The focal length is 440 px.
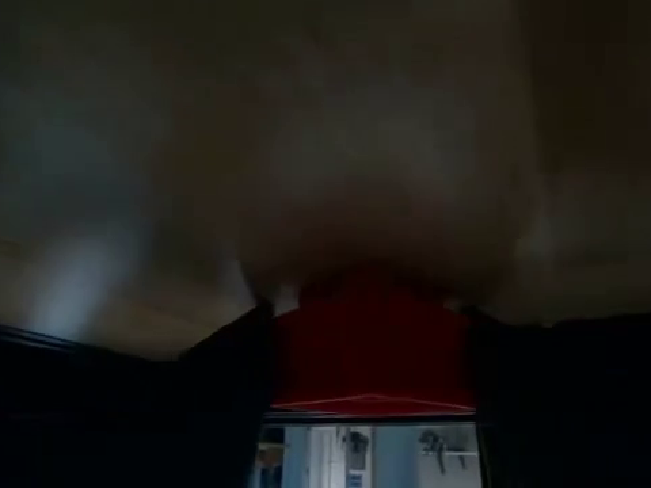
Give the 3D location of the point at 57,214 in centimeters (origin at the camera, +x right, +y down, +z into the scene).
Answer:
(-3.9, -0.4, 6.5)

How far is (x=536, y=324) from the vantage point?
114mm

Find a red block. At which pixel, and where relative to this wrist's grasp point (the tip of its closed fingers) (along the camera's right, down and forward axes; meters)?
(372, 346), offset (-0.003, 0.000, -0.027)

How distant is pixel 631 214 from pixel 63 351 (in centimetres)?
16.1

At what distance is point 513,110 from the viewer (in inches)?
1.77

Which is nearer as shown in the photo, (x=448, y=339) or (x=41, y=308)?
(x=448, y=339)

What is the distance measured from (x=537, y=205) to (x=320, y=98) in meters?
0.04

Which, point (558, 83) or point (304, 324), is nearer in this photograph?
point (558, 83)

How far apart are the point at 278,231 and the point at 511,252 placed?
40 millimetres

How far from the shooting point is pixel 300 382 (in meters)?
0.09

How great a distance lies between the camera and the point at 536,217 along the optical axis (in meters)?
0.06

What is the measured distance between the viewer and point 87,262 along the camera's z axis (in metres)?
0.08

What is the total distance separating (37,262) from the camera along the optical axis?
3.22 inches

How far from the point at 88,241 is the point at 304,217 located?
37 mm

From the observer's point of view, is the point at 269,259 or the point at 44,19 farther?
the point at 269,259

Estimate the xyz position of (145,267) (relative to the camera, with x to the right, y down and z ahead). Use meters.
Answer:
(-0.034, 0.005, 0.083)

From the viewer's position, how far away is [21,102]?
44 millimetres

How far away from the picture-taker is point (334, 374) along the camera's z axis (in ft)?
0.27
